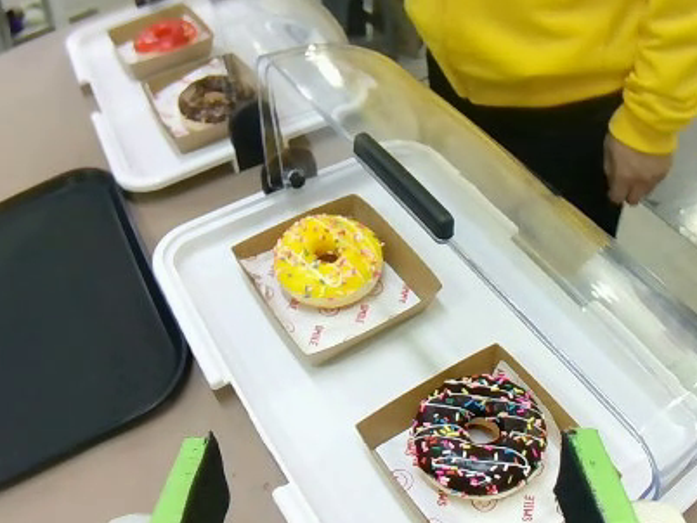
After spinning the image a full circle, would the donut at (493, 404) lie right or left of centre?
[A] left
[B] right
[B] right
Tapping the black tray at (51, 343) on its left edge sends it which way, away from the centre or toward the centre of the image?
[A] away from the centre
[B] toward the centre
[B] toward the centre
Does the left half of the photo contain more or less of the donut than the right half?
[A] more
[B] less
[B] less
